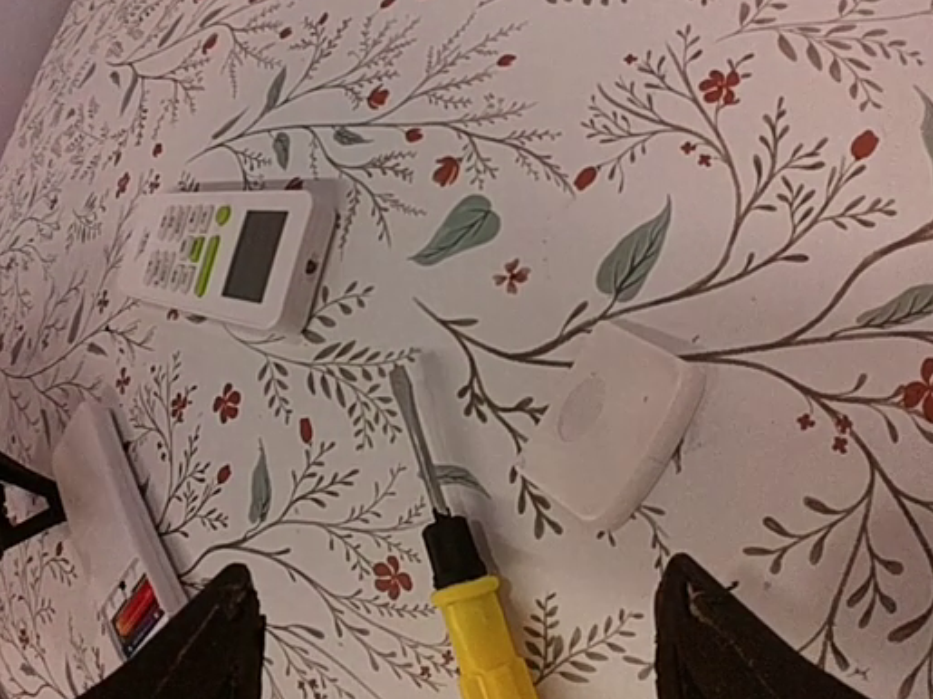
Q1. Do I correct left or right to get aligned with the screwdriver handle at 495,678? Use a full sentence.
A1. The side of the gripper that the screwdriver handle at 495,678 is on is the right.

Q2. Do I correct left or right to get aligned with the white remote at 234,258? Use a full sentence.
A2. The side of the gripper that the white remote at 234,258 is on is the left.

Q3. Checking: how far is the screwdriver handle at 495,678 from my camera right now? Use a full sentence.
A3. The distance between the lens and the screwdriver handle at 495,678 is 13.7 cm.

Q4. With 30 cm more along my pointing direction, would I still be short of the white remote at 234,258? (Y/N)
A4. N

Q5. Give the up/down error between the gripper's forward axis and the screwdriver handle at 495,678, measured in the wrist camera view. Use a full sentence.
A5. In the eye-in-hand camera, the up/down gap between the gripper's aim and the screwdriver handle at 495,678 is 6.5 cm down.

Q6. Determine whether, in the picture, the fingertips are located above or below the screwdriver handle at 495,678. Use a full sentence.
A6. In the picture, the fingertips are above the screwdriver handle at 495,678.

